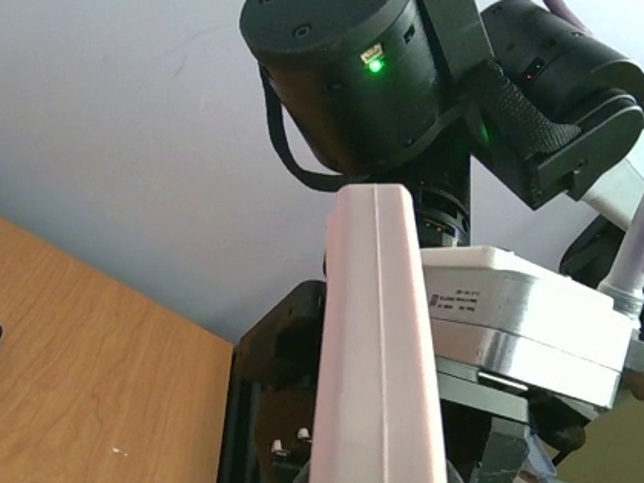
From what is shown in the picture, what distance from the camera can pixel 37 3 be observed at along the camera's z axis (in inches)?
23.77

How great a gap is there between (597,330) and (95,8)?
0.60m

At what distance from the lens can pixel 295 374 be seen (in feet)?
0.66

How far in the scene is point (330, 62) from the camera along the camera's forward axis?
18.4cm

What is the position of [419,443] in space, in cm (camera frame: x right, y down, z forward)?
(1.1, 2.3, 6.8)

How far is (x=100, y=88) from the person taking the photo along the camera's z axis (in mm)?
639

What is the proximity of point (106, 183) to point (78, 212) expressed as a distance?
0.05m

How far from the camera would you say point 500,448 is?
0.610 ft

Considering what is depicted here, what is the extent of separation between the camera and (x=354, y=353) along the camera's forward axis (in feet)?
0.25

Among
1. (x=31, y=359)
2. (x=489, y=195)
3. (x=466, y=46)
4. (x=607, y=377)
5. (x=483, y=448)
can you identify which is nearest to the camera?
(x=607, y=377)

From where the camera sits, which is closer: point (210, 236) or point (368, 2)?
point (368, 2)

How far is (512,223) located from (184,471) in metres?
0.45

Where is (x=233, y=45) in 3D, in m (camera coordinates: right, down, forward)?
(-0.088, -0.198, 0.628)

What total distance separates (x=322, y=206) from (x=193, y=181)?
0.482ft

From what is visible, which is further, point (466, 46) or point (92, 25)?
point (92, 25)

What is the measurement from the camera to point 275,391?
0.21 meters

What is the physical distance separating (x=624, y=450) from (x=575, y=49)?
3041 mm

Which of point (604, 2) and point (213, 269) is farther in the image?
point (213, 269)

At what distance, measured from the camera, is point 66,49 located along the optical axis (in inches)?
24.48

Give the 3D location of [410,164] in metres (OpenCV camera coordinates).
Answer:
(0.035, -0.030, 0.237)

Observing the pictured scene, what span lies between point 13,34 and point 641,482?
3265 millimetres

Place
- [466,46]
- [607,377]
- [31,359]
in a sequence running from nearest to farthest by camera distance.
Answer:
1. [607,377]
2. [466,46]
3. [31,359]

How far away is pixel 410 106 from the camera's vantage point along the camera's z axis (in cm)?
20.5
